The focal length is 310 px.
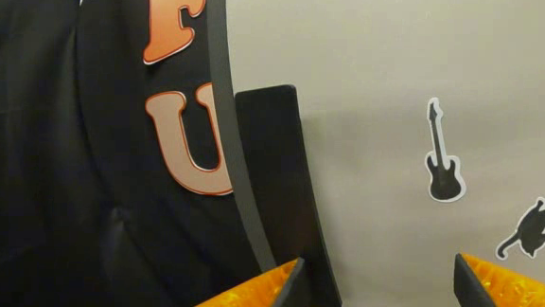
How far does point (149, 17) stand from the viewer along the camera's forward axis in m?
0.788

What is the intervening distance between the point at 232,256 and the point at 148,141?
0.493 meters

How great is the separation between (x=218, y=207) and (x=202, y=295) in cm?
39.7

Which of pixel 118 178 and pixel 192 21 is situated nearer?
pixel 192 21

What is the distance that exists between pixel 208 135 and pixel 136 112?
261 millimetres

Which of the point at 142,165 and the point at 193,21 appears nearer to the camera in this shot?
the point at 193,21

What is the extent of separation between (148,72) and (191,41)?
17.4 centimetres

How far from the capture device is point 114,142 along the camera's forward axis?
0.916 metres

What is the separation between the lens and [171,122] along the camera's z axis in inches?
33.85

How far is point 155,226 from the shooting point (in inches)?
38.86

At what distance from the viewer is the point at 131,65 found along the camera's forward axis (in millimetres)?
838

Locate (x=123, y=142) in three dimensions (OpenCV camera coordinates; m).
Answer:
(-0.499, -0.025, 0.913)

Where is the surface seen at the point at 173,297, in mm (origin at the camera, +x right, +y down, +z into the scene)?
(-382, 545, 900)

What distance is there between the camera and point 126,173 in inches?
37.02

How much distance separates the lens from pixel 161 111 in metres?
0.857

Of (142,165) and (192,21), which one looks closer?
(192,21)

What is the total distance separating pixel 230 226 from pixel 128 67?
63.7cm

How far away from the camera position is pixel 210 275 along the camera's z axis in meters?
1.030

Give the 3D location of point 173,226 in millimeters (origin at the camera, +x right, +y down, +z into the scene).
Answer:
(-355, 282, 985)

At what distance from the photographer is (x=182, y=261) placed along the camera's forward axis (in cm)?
99.0

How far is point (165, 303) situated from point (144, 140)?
596mm
